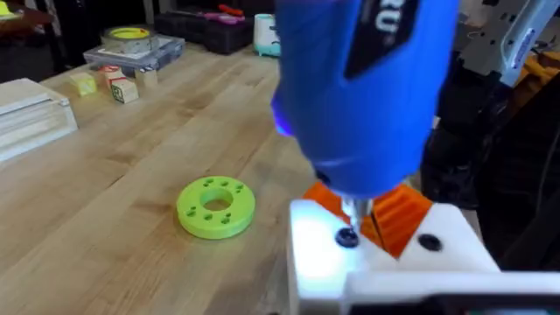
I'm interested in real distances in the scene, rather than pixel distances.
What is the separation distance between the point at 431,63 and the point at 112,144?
46.6 cm

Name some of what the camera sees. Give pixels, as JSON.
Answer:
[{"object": "white holder", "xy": [375, 253]}, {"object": "dark screw", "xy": [346, 236]}]

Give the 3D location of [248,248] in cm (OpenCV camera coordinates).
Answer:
(-3.2, 9.4, 34.0)

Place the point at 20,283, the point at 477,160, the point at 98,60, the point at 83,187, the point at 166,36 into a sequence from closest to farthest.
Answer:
the point at 20,283
the point at 83,187
the point at 477,160
the point at 98,60
the point at 166,36

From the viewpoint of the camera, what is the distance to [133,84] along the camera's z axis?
0.562 m

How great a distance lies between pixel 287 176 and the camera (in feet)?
1.459

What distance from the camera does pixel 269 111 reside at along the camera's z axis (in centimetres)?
59.1

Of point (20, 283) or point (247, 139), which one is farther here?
point (247, 139)

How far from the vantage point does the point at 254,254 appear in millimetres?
335

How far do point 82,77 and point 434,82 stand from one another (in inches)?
24.54

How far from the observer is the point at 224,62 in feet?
2.533

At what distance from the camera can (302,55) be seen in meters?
0.099

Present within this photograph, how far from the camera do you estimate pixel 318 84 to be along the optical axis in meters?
0.099

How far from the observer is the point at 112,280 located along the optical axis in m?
0.296

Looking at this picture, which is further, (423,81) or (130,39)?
(130,39)

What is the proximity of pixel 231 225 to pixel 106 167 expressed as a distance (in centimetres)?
20.6

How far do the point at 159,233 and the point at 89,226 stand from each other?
0.247 feet

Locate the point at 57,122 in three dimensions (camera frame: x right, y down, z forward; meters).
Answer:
(-0.321, -0.055, 0.463)
